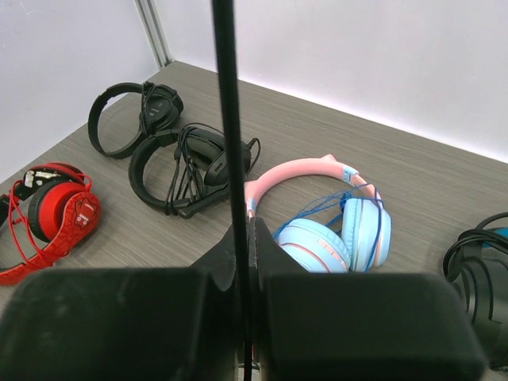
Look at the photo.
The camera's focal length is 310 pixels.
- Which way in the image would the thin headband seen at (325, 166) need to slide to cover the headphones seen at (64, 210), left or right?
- left
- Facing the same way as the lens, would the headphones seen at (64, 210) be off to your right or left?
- left
